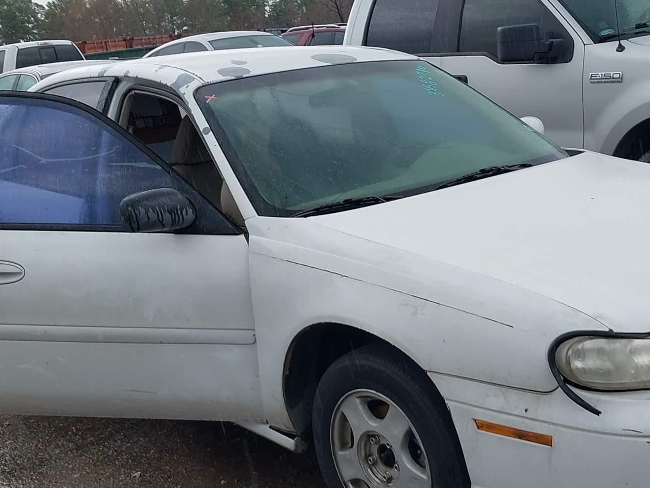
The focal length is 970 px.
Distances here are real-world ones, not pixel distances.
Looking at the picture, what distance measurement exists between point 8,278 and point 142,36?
174 feet

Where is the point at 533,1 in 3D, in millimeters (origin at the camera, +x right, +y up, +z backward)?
(1359, 1575, -6343)

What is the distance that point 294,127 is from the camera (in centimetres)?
386

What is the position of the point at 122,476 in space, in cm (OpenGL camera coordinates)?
(-87, -100, -421)

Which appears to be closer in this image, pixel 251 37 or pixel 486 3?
pixel 486 3

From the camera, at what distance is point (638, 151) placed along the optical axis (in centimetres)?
596

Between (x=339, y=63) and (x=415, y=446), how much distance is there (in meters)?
1.96

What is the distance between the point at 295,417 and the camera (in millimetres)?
3478

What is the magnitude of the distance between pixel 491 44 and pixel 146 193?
12.2ft

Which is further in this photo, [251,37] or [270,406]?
[251,37]

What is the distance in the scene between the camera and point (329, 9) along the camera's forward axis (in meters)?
28.2

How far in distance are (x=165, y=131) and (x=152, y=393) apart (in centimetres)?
123

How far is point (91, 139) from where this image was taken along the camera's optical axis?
157 inches

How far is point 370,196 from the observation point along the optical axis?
11.6 feet

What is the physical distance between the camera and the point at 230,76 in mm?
4049

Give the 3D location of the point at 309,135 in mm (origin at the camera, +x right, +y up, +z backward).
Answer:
(-57, 420, -3838)

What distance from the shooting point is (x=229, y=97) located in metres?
3.91

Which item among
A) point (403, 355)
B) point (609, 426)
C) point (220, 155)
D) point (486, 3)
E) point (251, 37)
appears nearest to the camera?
point (609, 426)

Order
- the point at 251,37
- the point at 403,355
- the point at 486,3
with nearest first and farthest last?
the point at 403,355 → the point at 486,3 → the point at 251,37

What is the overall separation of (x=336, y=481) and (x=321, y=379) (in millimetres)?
371

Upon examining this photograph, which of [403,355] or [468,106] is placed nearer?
[403,355]

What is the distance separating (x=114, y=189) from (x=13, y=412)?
3.50ft

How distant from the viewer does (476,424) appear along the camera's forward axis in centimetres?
275
